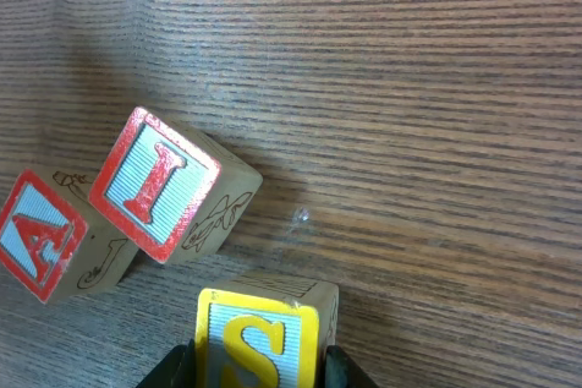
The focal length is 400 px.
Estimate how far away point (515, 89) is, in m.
0.10
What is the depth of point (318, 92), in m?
0.11
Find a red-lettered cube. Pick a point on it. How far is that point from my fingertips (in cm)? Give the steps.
Where the fingertips would meet: pixel (258, 365), depth: about 9.5 cm
Red-lettered cube: pixel (58, 245), depth: about 11.0 cm
Ahead = object depth - fingertip depth = 11.0 - 9.5 = 1.5 cm
Right of the fingertips: about -5.6 cm
Down from the fingertips: about -2.8 cm
Distance = sqrt(ahead^2 + right^2 + down^2) = sqrt(1.5^2 + (-5.6)^2 + (-2.8)^2) = 6.4 cm
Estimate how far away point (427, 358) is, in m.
0.11
